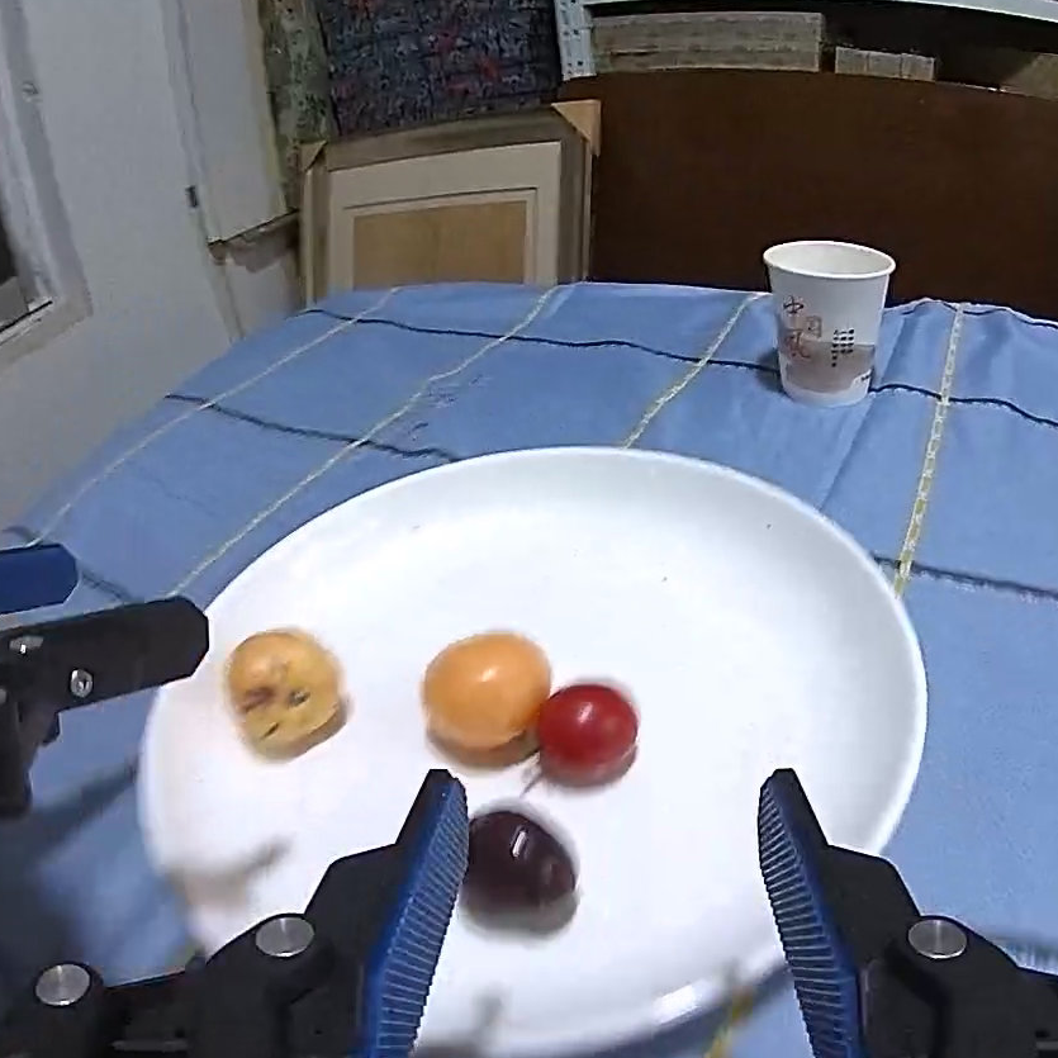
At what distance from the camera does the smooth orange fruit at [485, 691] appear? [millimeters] 235 mm
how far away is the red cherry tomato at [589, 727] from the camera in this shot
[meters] 0.226 m
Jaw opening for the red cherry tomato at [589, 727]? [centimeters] 3.0 cm
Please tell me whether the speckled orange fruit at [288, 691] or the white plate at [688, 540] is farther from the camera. the white plate
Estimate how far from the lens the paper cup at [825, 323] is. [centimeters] 39.6 cm
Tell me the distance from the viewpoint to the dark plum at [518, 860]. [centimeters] 19.5 cm
